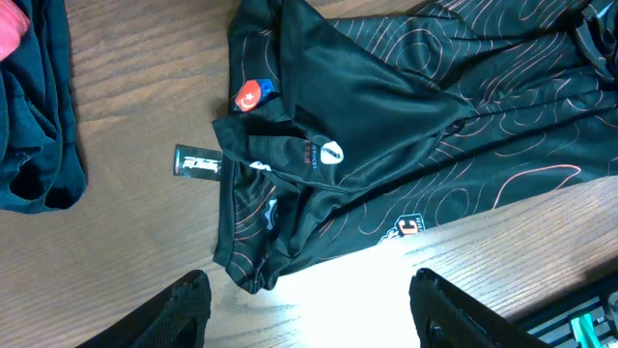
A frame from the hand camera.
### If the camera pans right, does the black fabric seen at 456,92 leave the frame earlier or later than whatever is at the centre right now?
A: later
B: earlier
A: later

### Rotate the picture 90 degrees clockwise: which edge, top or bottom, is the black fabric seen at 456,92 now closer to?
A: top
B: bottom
B: bottom

